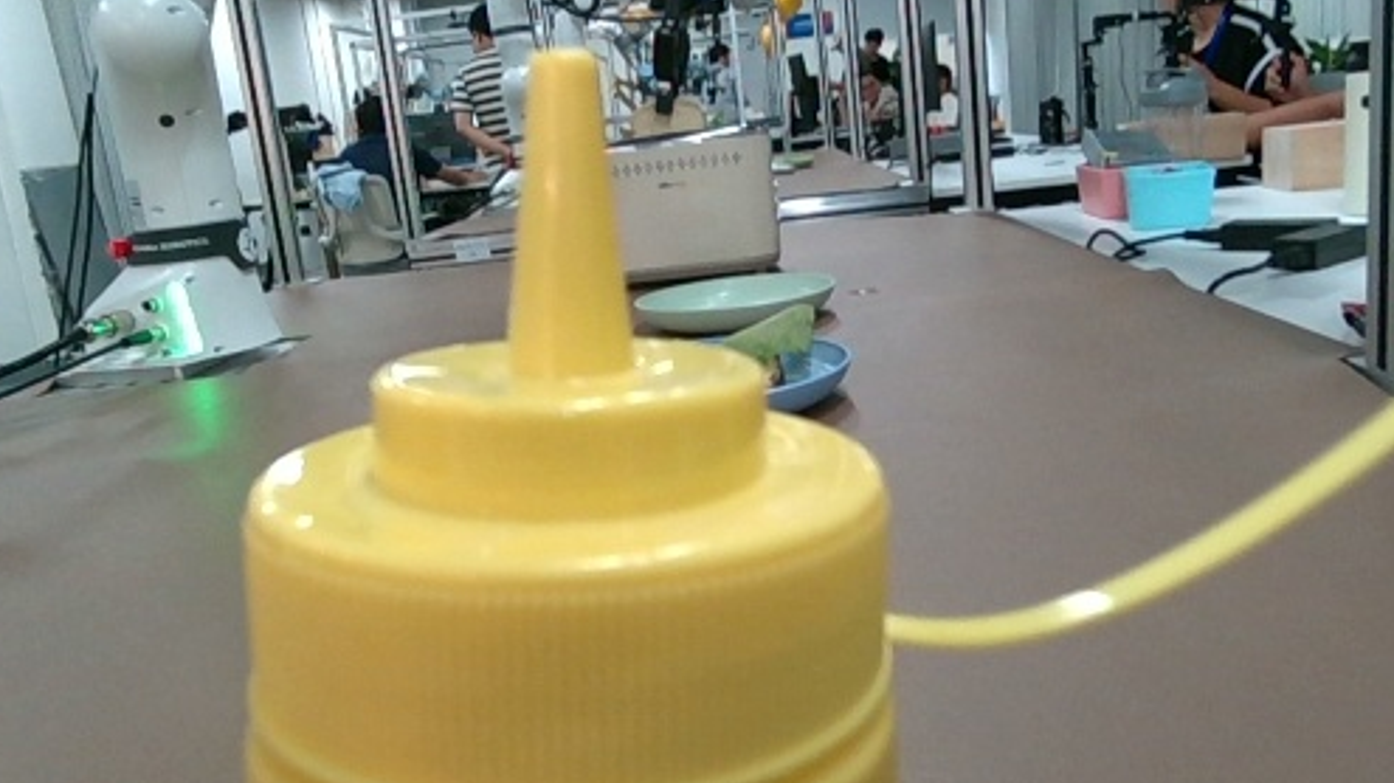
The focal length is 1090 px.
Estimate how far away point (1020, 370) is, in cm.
75.0
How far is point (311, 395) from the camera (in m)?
0.94
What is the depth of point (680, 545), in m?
0.09
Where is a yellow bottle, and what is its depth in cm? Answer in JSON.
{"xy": [573, 691], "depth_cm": 8.1}
